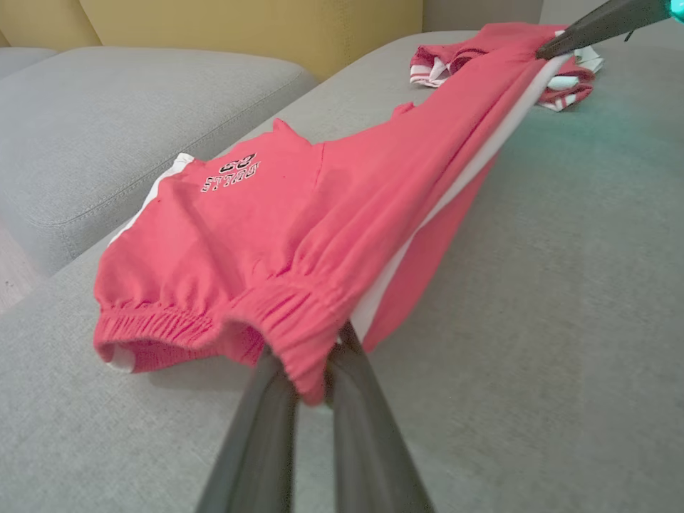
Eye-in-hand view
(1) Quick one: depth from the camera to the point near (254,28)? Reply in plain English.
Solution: The depth is 0.741 metres.
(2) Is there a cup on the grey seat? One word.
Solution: No
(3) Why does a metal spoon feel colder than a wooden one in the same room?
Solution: Metal conducts heat away from your hand faster than wood does.
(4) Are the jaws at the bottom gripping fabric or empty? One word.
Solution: Gripping
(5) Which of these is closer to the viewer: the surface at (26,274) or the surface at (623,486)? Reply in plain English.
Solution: The nearer one is the surface at (623,486).
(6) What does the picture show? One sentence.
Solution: Two dark grippers hold a pinkish-red garment with white stripes over a grey sofa, with more red and white fabric lying behind it.
